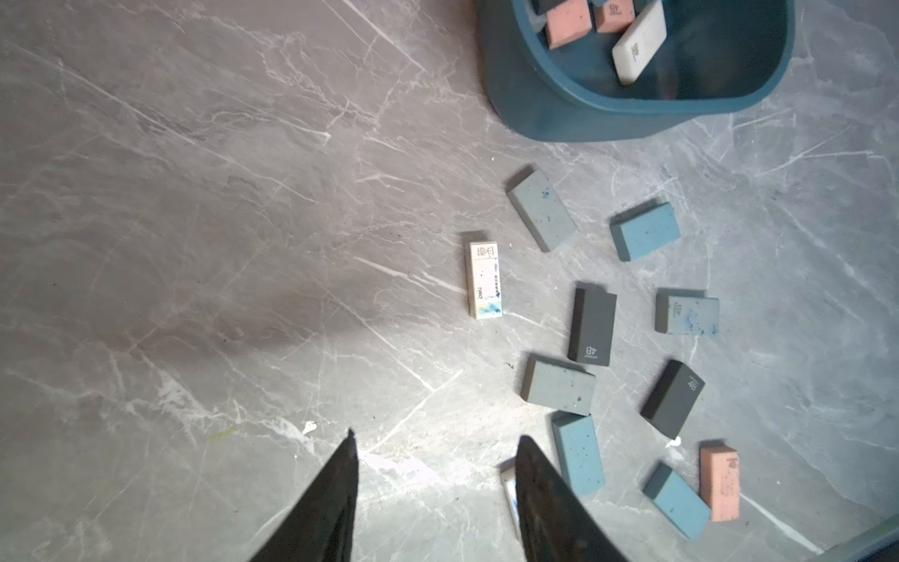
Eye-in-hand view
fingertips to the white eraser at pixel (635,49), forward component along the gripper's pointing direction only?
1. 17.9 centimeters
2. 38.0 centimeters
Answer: 1
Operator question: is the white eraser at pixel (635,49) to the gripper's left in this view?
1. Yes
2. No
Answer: 2
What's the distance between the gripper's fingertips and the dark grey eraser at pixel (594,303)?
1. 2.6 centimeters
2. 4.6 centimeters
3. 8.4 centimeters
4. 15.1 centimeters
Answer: 4
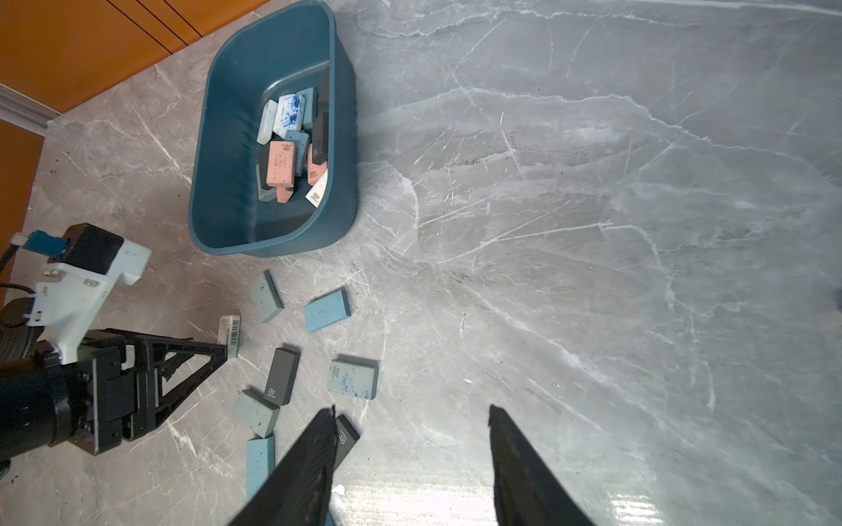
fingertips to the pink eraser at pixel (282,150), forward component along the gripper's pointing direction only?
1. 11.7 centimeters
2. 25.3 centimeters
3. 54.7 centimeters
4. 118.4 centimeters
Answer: 2
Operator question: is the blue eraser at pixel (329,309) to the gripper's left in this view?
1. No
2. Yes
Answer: 2
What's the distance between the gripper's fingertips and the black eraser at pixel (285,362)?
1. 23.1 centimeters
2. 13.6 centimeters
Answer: 1
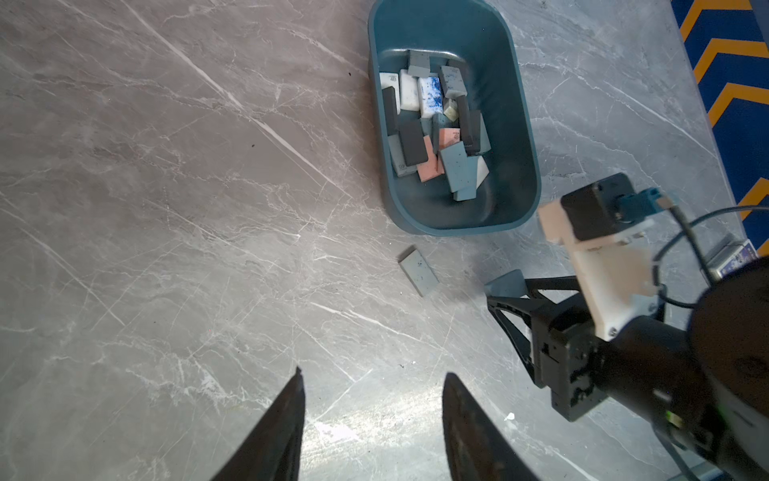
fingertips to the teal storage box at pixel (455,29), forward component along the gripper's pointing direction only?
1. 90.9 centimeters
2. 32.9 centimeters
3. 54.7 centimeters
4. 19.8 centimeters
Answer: 2
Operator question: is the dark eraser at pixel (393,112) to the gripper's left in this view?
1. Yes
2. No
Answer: 2
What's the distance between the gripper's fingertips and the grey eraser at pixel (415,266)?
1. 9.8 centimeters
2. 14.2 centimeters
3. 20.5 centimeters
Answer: 3
